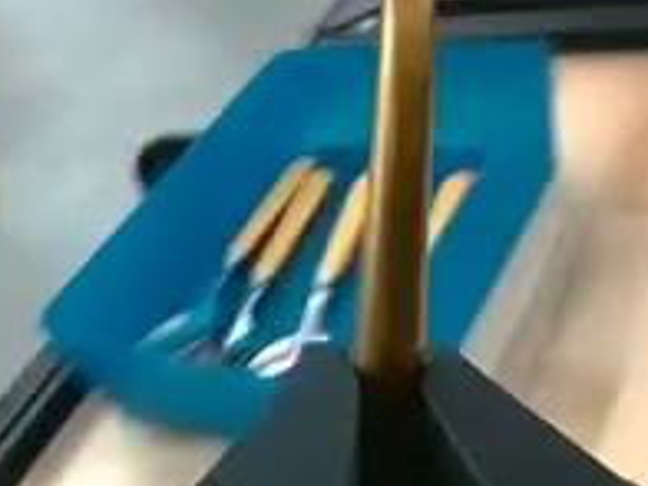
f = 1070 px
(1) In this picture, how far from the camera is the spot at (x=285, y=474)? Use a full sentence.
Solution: The z-distance from the camera to the spot at (x=285, y=474) is 3 inches.
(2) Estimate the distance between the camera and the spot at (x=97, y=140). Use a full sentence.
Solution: The camera sees the spot at (x=97, y=140) at a depth of 106 inches.
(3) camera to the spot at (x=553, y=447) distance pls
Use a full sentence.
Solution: The spot at (x=553, y=447) appears at a camera distance of 3 inches.
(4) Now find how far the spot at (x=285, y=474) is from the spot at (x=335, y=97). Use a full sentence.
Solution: The distance separating the spot at (x=335, y=97) and the spot at (x=285, y=474) is roughly 24 inches.
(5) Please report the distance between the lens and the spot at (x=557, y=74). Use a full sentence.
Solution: From the lens, the spot at (x=557, y=74) is about 26 inches away.
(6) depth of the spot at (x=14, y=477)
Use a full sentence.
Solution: Looking through the camera, the spot at (x=14, y=477) is about 21 inches away.
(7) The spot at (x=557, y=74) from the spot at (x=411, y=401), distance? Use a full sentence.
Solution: The distance separating the spot at (x=557, y=74) and the spot at (x=411, y=401) is roughly 24 inches.
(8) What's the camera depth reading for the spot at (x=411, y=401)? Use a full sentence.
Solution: The spot at (x=411, y=401) sits 4 inches from the camera.
